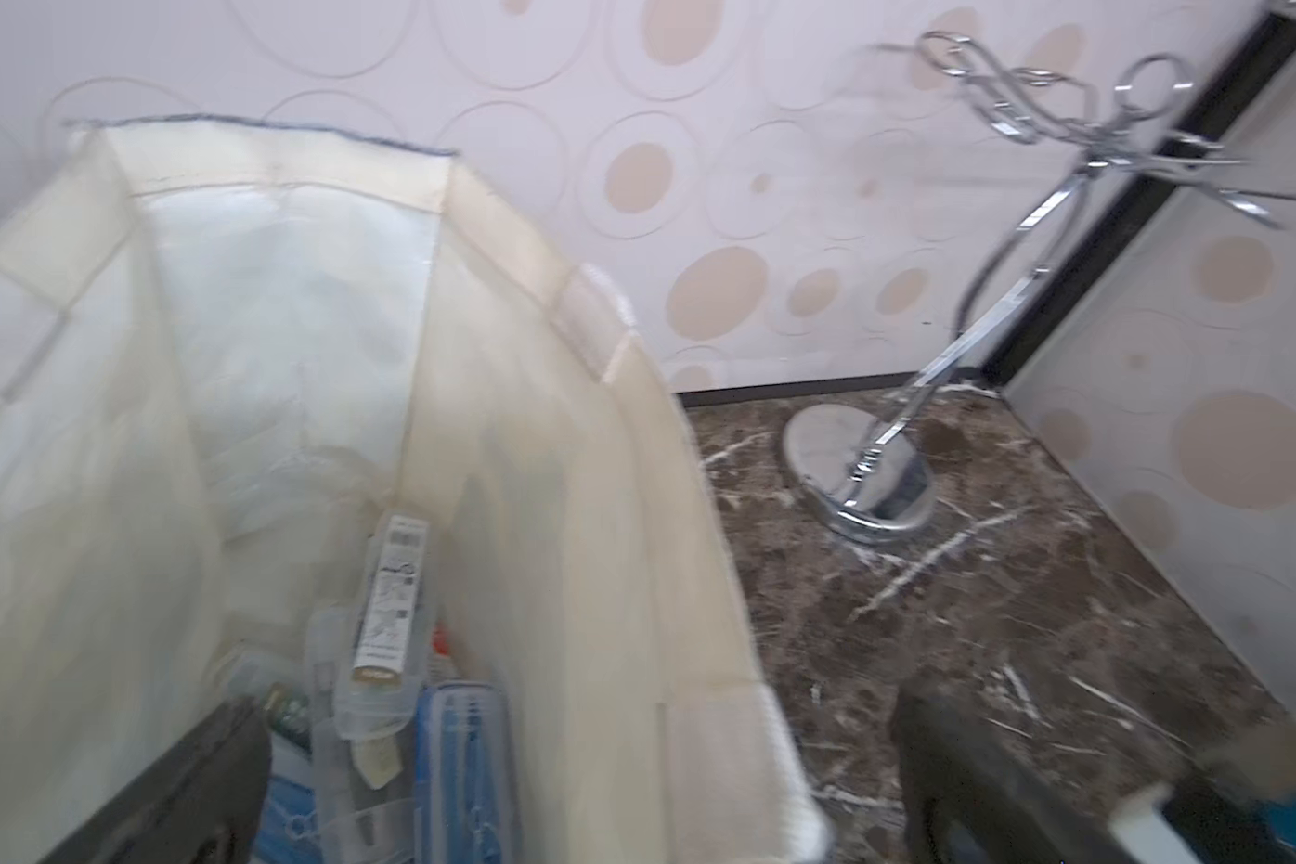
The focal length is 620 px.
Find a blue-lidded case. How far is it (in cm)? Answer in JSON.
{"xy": [466, 823], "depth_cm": 29.8}
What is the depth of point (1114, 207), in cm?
64.7
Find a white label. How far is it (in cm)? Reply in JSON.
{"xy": [385, 629], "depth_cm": 34.2}
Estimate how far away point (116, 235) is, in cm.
22.7
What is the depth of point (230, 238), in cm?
27.8
